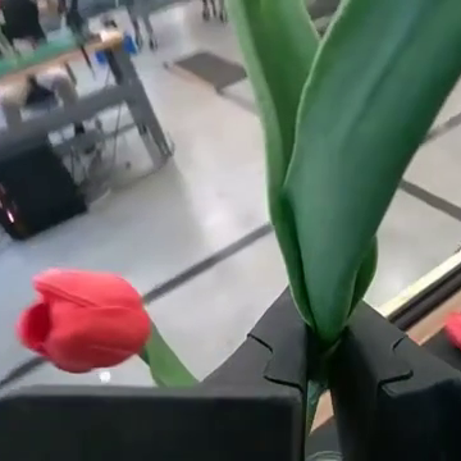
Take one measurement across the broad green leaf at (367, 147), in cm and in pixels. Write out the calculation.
True span ≈ 2.0 cm
Edge pixels: (299, 113), (406, 167)
Apparent span = √((406 − 299)² + (167 − 113)²) = 120 px
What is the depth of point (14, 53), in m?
2.452
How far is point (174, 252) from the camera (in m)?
2.147
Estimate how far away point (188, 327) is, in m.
1.757
